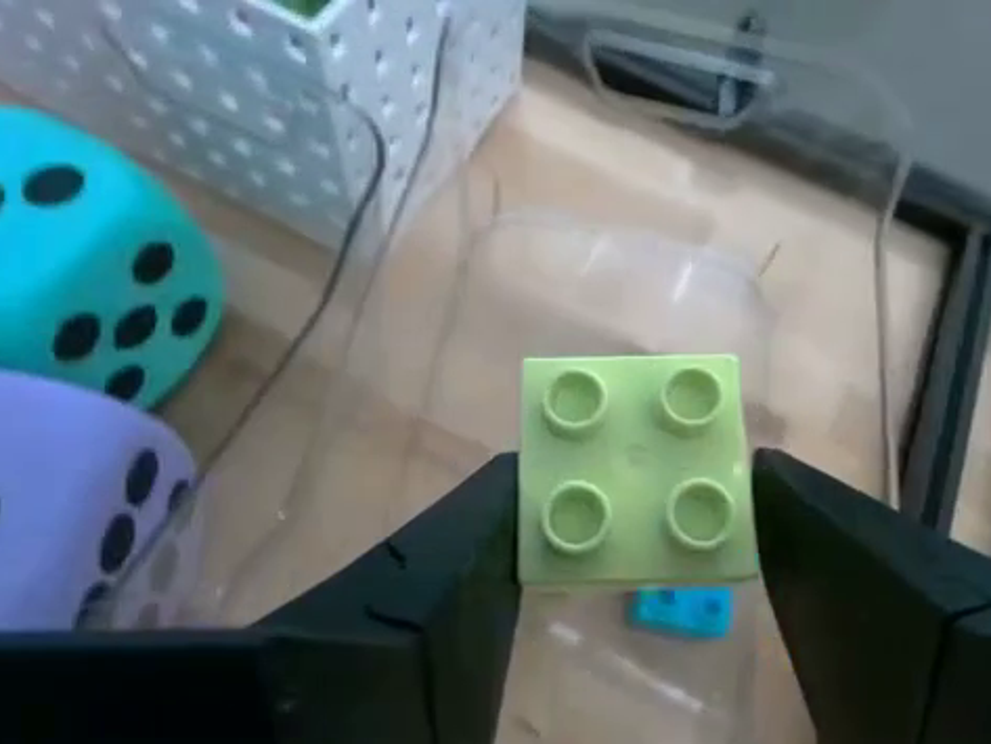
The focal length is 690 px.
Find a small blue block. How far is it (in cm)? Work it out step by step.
Pixel: (679, 608)
Edges: (625, 613), (732, 613)
Span in the image = 732 - 625 = 107 px
Real span ~ 3.8 cm
Depth = focal length * real span / span in the image = 690 * 3.8 / 107 = 24.5 cm
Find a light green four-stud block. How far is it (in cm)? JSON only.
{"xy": [629, 497], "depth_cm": 9.3}
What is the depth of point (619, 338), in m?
0.31
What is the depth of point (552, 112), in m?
0.37
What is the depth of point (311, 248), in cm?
31.2
